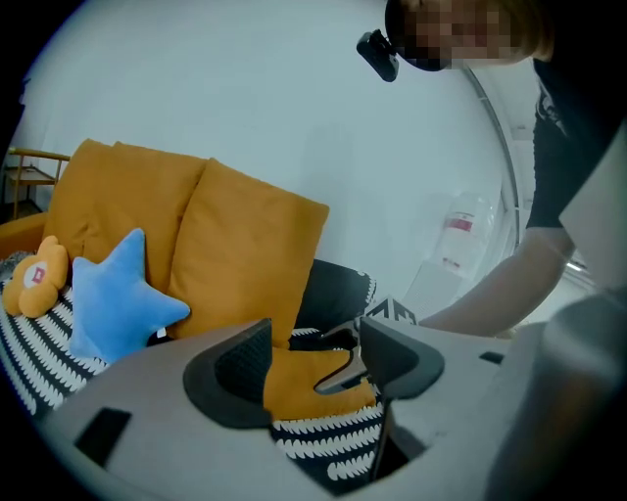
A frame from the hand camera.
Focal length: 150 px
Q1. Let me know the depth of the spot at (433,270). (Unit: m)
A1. Roughly 0.702 m.

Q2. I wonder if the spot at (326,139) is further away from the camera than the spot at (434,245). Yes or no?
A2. No.

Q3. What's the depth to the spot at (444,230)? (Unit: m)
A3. Roughly 0.738 m.

